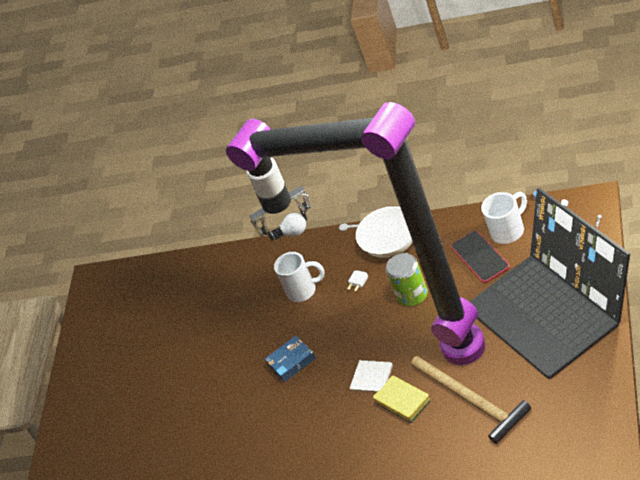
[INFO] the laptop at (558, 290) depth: 3.7 m
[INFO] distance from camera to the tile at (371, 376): 3.6 m
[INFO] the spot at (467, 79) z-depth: 5.2 m
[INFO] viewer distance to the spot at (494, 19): 5.4 m
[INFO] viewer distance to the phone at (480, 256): 3.8 m
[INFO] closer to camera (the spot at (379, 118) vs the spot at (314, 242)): The spot at (379, 118)
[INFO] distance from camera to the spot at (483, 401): 3.5 m
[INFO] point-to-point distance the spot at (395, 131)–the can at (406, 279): 0.7 m
